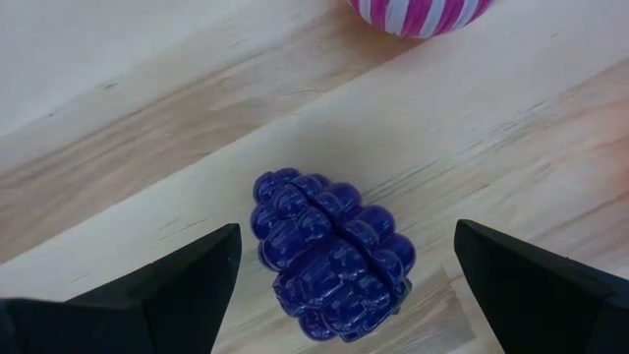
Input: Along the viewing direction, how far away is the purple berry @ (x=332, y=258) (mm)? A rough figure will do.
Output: 96
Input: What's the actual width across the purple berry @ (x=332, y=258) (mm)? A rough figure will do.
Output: 44
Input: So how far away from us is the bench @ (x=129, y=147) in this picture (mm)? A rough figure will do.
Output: 129
